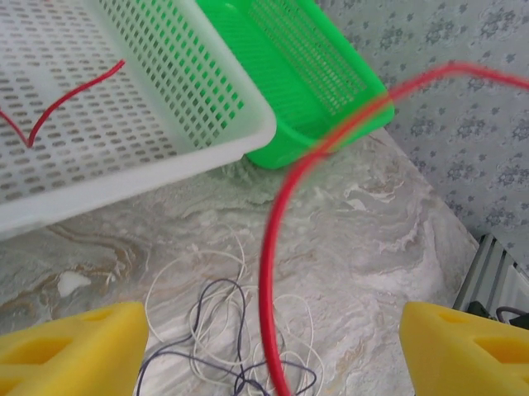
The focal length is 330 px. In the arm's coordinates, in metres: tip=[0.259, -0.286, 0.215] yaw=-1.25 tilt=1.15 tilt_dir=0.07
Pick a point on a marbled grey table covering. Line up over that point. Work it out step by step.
Marbled grey table covering: pixel (372, 242)
Where the gripper would land: (139, 389)
Gap right in the image ≈ 0.265 m
Gap up in the image ≈ 0.190 m
Image right, in the arm's axes = (cos(yaw), sin(yaw)) = (cos(-1.25), sin(-1.25)) = (0.315, -0.949)
Image up, in the arm's axes = (-sin(yaw), cos(yaw)) = (0.949, 0.315)
Move = gap right × image right + gap up × image up = 0.265 × (0.315, -0.949) + 0.190 × (0.949, 0.315) = (0.264, -0.192) m
Goal = tip + move = (0.259, -0.286) + (0.264, -0.192) = (0.523, -0.478) m
Length of the move = √(0.264² + (-0.192)²) = 0.326 m
Lined up before moving (within 0.02 m)? 0.326 ≥ 0.02, so no
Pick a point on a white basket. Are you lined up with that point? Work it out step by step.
White basket: pixel (183, 111)
Where the gripper would land: (139, 389)
Gap right in the image ≈ -0.022 m (as if seen from straight overhead; perspective puts the point's pixel right of the landing spot)
Gap up in the image ≈ 0.254 m
Image right, in the arm's axes = (cos(yaw), sin(yaw)) = (cos(-1.25), sin(-1.25)) = (0.315, -0.949)
Image up, in the arm's axes = (-sin(yaw), cos(yaw)) = (0.949, 0.315)
Move = gap right × image right + gap up × image up = -0.022 × (0.315, -0.949) + 0.254 × (0.949, 0.315) = (0.234, 0.101) m
Goal = tip + move = (0.259, -0.286) + (0.234, 0.101) = (0.493, -0.185) m
Length of the move = √(0.234² + 0.101²) = 0.255 m
Lined up (within 0.02 m)? 0.255 ≥ 0.02, so no
